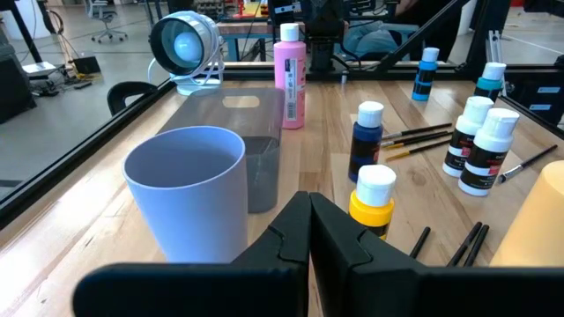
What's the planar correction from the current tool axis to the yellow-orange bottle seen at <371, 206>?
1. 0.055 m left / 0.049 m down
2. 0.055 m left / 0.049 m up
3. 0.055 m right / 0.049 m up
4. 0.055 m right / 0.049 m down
4. 0.055 m right / 0.049 m down
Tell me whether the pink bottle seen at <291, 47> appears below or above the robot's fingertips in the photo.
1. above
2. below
1. above
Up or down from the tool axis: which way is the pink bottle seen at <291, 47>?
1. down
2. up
2. up
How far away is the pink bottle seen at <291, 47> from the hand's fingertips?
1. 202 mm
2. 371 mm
2. 371 mm
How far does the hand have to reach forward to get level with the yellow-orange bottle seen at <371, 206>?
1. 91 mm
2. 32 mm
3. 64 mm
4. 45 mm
1. 91 mm
